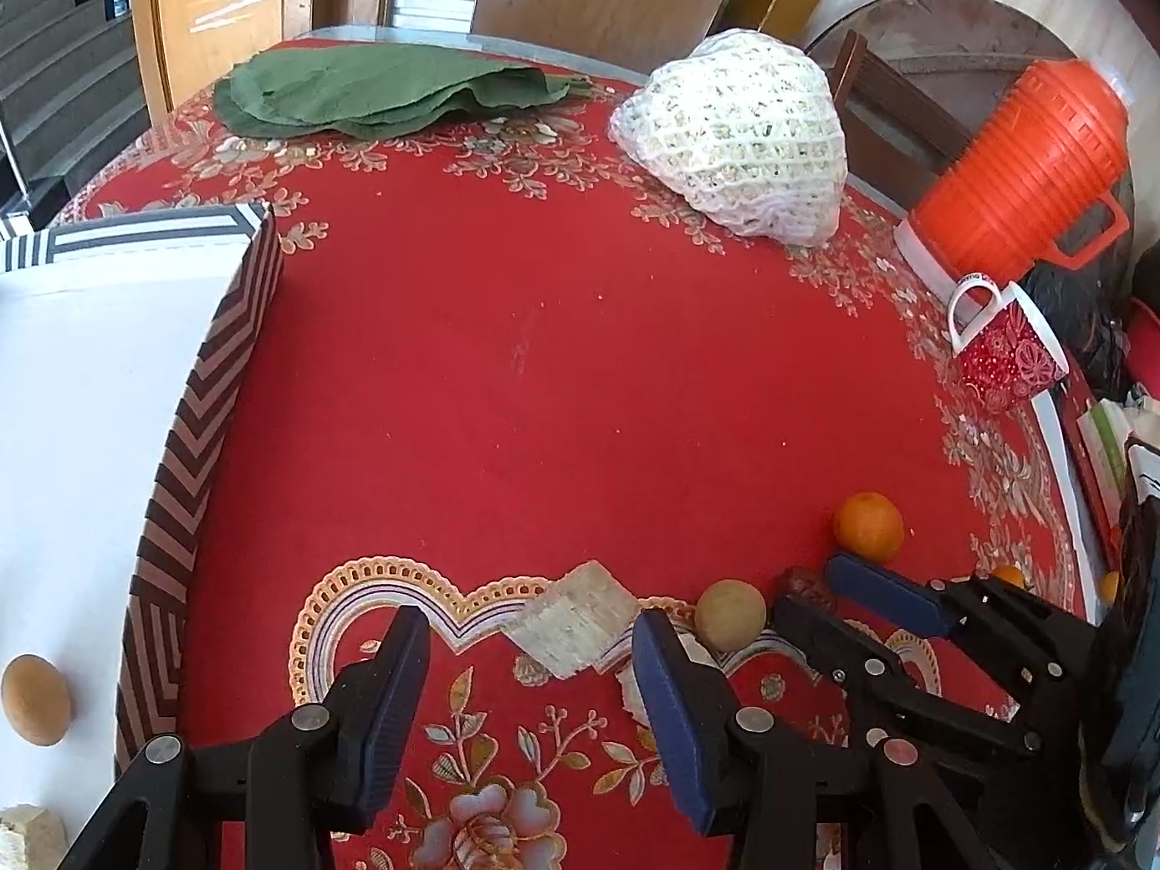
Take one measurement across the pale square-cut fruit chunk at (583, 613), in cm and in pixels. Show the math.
Physical span ≈ 3.1 cm
Opposite edges: (537, 661), (616, 580)
Apparent span = √((616 − 537)² + (661 − 580)²) = 113 px
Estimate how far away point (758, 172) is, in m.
0.229
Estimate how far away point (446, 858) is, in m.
0.123
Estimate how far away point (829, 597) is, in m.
0.171
